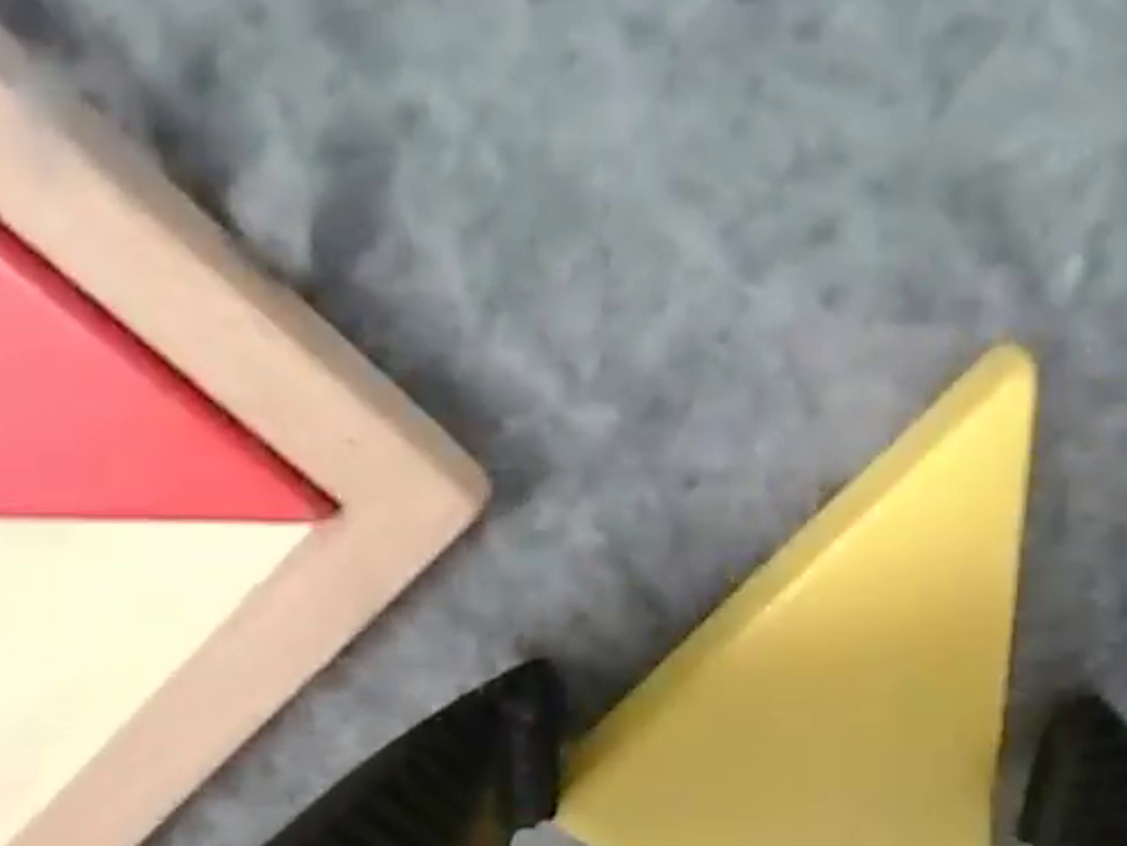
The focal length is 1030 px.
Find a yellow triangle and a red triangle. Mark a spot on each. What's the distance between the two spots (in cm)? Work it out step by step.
Yellow triangle: at (794, 780), depth ≈ 11.0 cm
Red triangle: at (33, 408), depth ≈ 9.1 cm
Gap in the image plane ≈ 7.9 cm
Depth gap = 11.0 - 9.1 = 1.9 cm
Straight-line distance = √(gap in the image plane² + depth gap²) = √(7.9² + 1.9²) = 8.1 cm
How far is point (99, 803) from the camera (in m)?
0.112
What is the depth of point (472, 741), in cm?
10.3
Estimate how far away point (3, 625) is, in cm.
11.1
